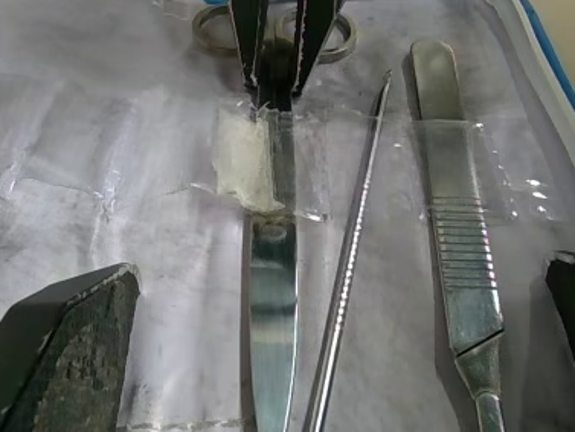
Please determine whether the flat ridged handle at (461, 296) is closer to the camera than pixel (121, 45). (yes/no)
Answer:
yes
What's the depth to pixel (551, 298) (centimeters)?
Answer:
roughly 10.2 cm
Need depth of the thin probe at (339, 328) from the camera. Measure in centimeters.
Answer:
roughly 10.1 cm
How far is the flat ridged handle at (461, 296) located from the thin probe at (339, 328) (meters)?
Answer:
roughly 0.022 m
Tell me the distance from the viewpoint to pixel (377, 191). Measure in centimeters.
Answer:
roughly 12.3 cm
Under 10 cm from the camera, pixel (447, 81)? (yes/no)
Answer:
no
